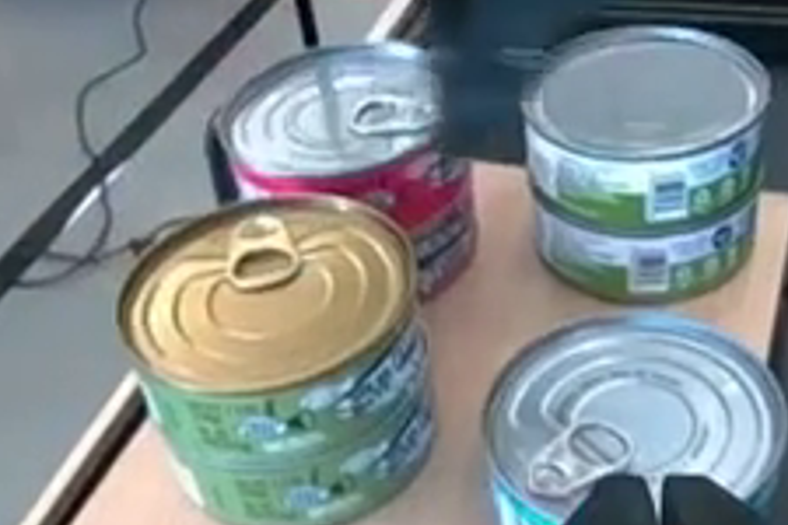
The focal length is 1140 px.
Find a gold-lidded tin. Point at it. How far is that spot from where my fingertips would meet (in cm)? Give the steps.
Where the fingertips would meet: at (657, 521), depth ~ 11.0 cm
Gold-lidded tin: at (274, 334), depth ~ 32.0 cm
Forward = object depth - fingertip depth = 32.0 - 11.0 = 21.0 cm
Right of the fingertips ~ -8.8 cm
Down from the fingertips ~ -1.6 cm
Distance = sqrt(forward**2 + right**2 + down**2) = sqrt(21.0**2 + (-8.8)**2 + (-1.6)**2) = 22.8 cm
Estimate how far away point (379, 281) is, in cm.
33.4
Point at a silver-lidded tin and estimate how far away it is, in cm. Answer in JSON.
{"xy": [649, 99], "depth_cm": 39.1}
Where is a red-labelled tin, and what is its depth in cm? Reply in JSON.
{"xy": [327, 120], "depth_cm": 39.9}
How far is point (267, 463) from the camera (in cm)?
32.4
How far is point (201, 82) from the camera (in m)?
2.334
